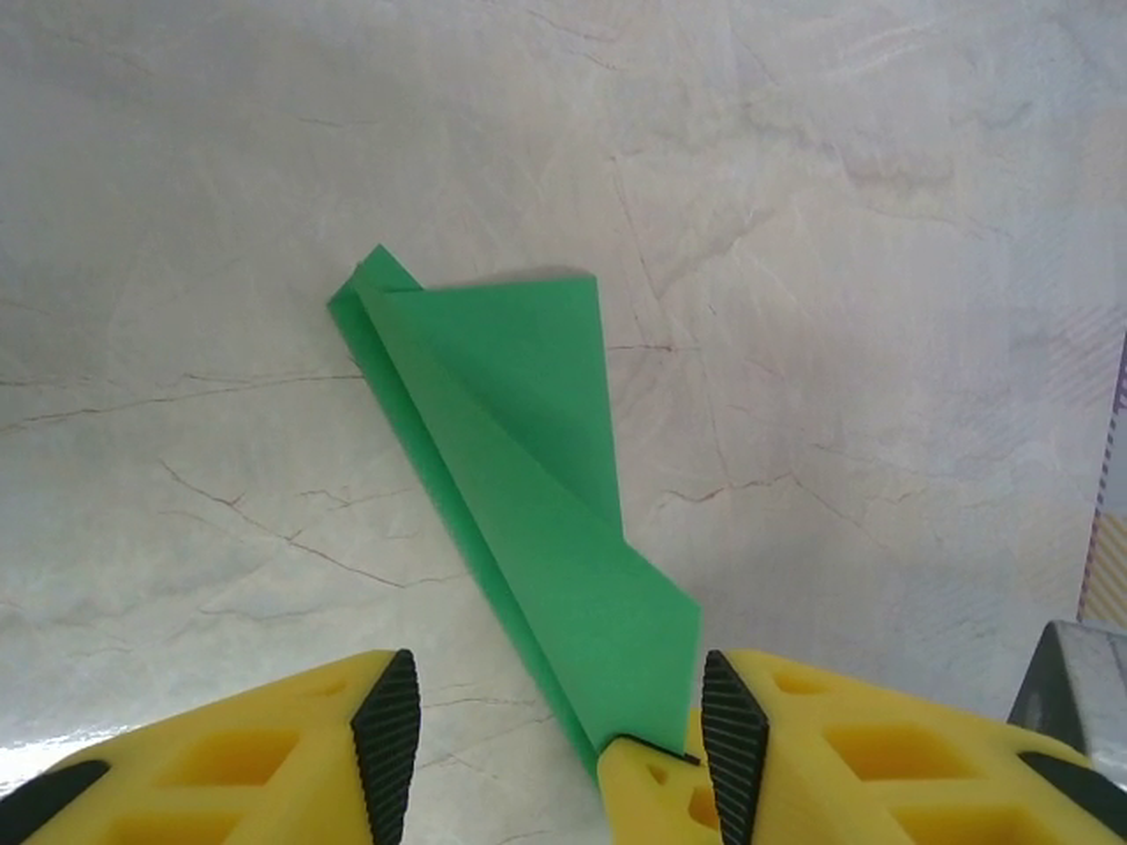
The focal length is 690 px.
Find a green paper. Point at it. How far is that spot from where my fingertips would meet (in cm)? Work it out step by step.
Where the fingertips would meet: pixel (559, 686), depth ≈ 9.3 cm
Green paper: pixel (486, 377), depth ≈ 17.2 cm
Ahead = object depth - fingertip depth = 17.2 - 9.3 = 7.9 cm
Right of the fingertips ≈ -1.7 cm
Down from the fingertips ≈ -4.7 cm
Straight-line distance = √(ahead² + right² + down²) = √(7.9² + (-1.7)² + (-4.7)²) = 9.3 cm
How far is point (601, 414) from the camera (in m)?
0.198
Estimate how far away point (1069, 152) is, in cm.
40.2
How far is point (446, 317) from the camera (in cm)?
16.4
